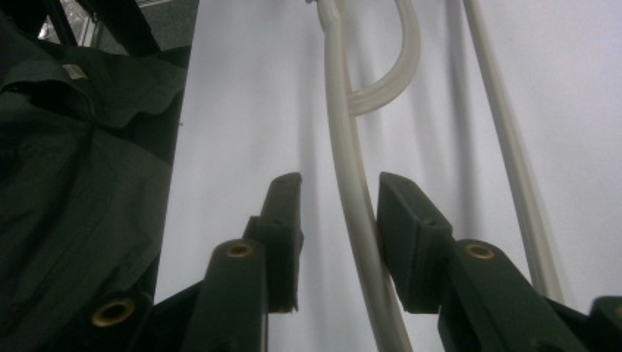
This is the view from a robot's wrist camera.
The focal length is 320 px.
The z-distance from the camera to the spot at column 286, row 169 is 0.205 m.
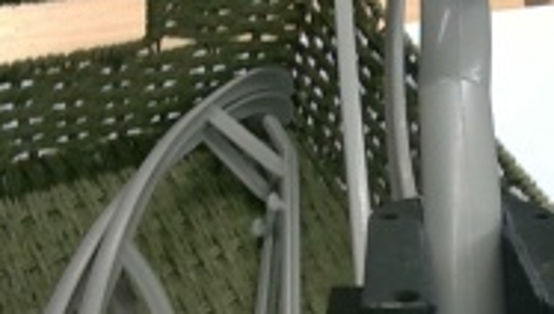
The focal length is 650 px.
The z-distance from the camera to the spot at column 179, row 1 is 0.320 m.
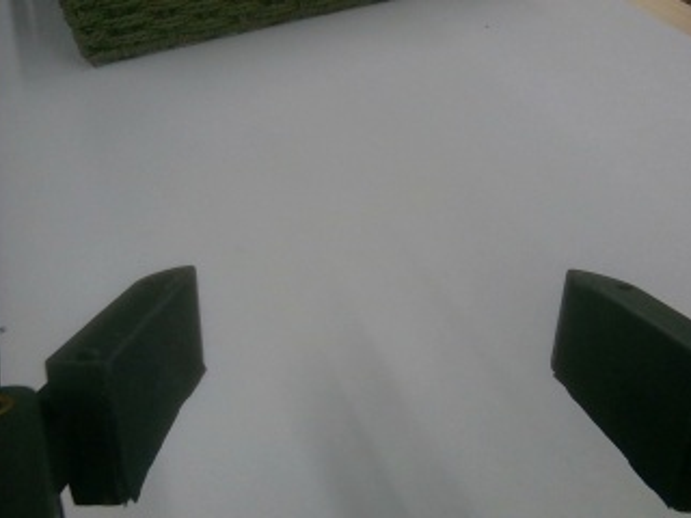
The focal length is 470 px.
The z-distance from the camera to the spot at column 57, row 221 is 0.240 m.
